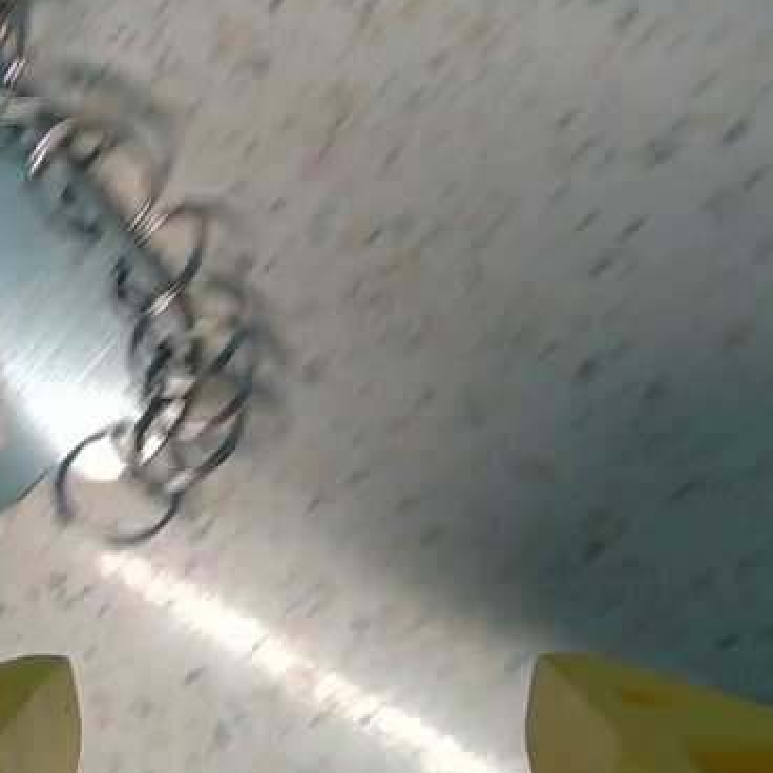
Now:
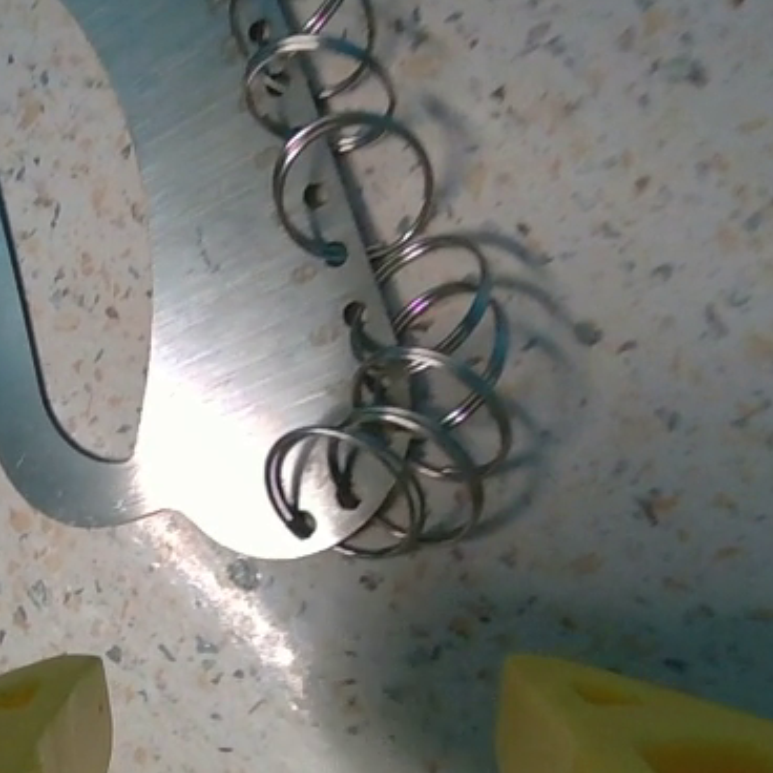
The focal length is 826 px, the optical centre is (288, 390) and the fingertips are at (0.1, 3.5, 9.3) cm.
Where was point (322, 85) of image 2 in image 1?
[50, 121]
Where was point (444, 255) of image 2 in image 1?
[178, 226]
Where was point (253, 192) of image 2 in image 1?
[25, 213]
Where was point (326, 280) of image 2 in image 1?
[96, 252]
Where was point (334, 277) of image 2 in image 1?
[101, 247]
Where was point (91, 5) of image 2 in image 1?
out of view
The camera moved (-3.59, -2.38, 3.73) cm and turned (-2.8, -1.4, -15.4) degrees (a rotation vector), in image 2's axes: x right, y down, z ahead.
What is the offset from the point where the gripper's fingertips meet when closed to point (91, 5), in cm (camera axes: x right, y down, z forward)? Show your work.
Match in image 1: out of view, so can't triangulate
Estimated depth: about 15.0 cm
Right of the camera = (x - centre x) * depth / focal length = (91 - 288) * 15.0 / 826 = -3.6 cm
Down from the camera = (y - centre y) * depth / focal length = (5 - 390) * 15.0 / 826 = -7.0 cm
Offset = (right, down, depth) - fingertips = (-3.6, -7.0, 15.0) - (0.1, 3.5, 9.3) = (-3.7, -10.5, 5.7) cm
Would closing now pinch that exact spot? no
